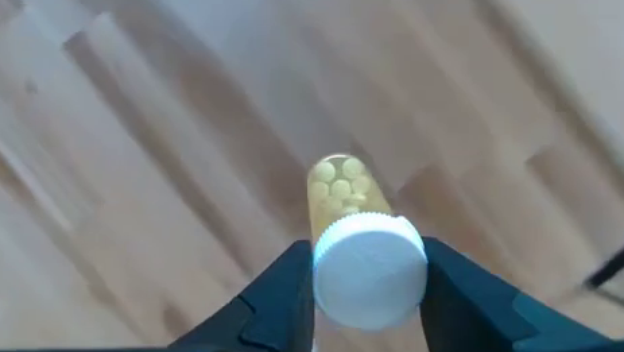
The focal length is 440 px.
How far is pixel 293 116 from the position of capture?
0.34 meters

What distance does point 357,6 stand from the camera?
33.5cm

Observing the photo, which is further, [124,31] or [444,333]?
[124,31]

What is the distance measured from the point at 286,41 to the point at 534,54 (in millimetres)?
193

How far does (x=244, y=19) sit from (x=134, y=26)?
0.277ft

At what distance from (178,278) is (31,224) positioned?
0.394 feet

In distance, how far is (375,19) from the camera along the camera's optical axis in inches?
13.18

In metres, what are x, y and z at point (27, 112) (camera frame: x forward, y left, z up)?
(0.339, 0.217, 0.048)

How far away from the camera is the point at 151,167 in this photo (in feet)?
1.11

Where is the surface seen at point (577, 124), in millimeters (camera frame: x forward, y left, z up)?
(334, -209, 40)

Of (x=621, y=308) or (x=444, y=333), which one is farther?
(x=621, y=308)

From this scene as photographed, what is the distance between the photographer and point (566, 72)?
33.4 centimetres

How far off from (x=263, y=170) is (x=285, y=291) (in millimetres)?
264

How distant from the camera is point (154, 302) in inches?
13.34

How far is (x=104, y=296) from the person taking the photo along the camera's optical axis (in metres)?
0.34

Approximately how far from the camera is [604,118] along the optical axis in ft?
1.09

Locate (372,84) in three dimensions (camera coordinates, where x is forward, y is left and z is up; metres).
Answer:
(0.335, -0.047, 0.070)

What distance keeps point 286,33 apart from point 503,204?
0.703 feet

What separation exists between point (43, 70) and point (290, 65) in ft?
0.62

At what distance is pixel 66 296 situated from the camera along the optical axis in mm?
340

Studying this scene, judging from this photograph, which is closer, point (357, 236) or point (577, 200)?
point (357, 236)
